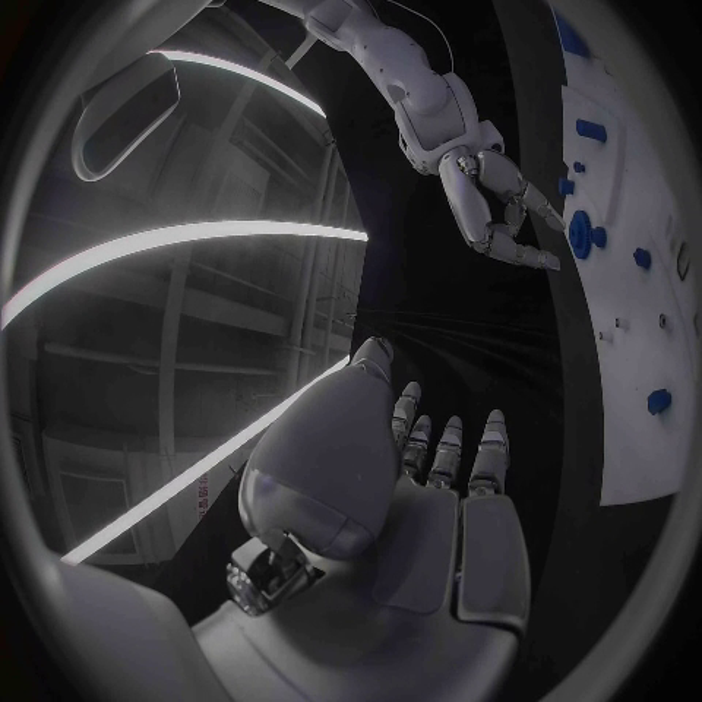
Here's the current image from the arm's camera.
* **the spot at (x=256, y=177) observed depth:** 2.084 m
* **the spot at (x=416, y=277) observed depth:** 1.345 m
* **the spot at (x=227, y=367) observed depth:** 2.028 m
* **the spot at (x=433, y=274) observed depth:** 1.242 m
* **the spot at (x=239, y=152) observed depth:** 1.853 m
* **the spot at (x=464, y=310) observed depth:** 1.124 m
